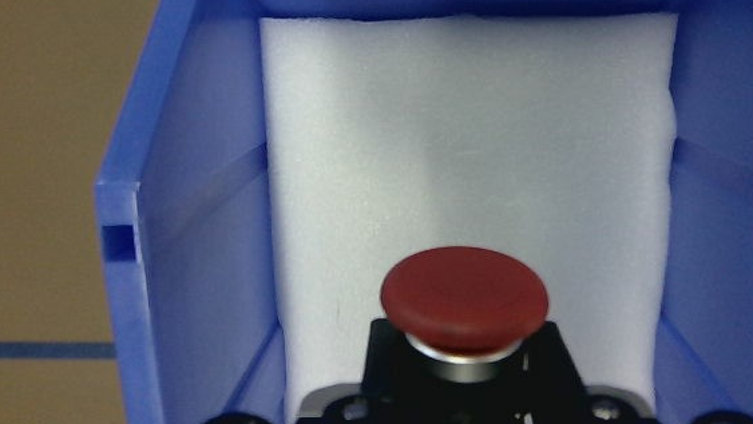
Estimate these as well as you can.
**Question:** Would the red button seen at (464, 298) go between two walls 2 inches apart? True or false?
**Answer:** true

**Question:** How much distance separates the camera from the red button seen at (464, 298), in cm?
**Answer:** 13.8

